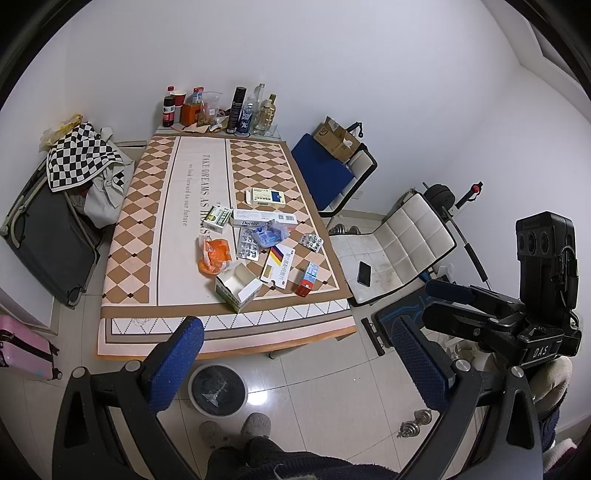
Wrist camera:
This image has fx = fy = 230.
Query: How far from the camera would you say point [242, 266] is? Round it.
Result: 50 centimetres
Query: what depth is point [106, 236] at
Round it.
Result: 110 centimetres
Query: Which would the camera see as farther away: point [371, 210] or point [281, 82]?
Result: point [371, 210]
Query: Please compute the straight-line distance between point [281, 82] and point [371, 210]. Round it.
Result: 153 centimetres
